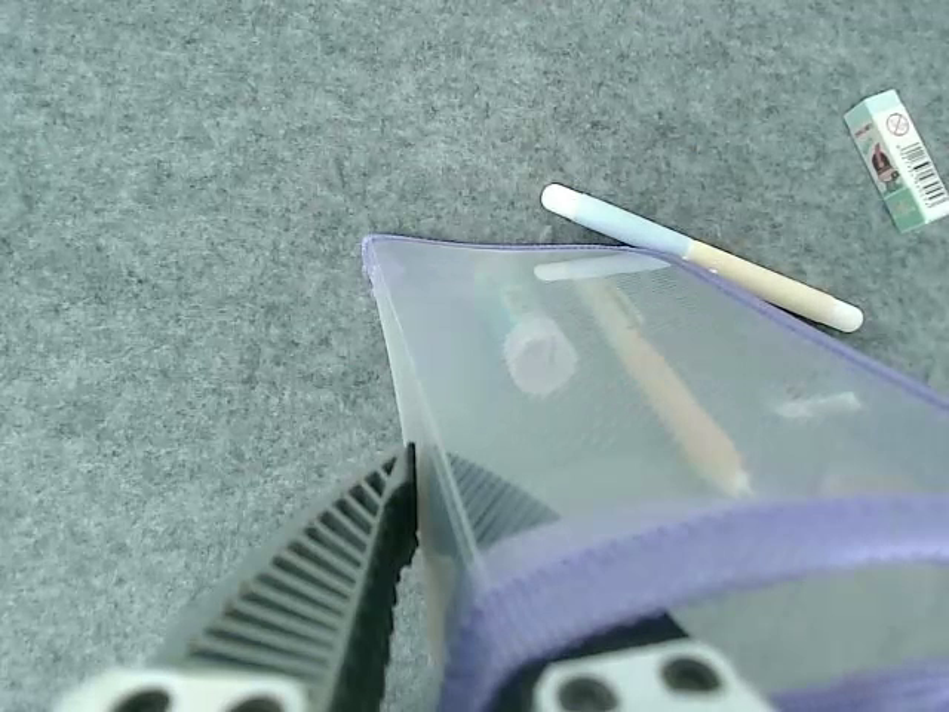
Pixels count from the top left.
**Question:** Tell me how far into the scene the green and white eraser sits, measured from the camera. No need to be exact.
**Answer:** 11 inches

